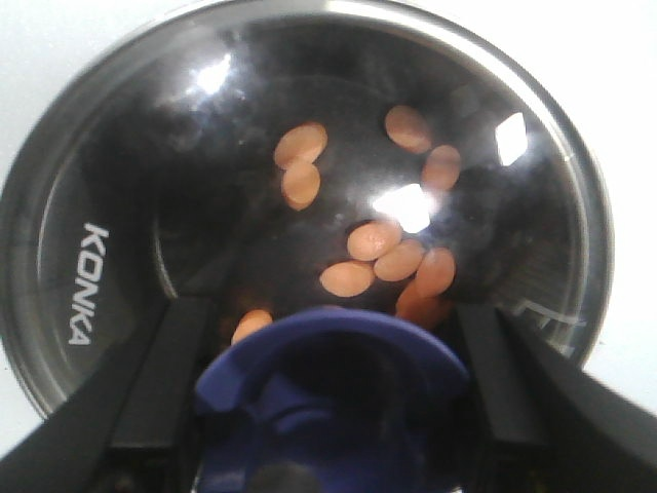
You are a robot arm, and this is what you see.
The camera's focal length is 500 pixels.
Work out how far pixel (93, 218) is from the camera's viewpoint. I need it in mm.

roughly 196 mm

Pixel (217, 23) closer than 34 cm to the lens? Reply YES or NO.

YES

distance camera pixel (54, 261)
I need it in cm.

roughly 16.8 cm

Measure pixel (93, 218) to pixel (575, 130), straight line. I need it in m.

roughly 0.180 m

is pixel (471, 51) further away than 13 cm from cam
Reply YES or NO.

YES

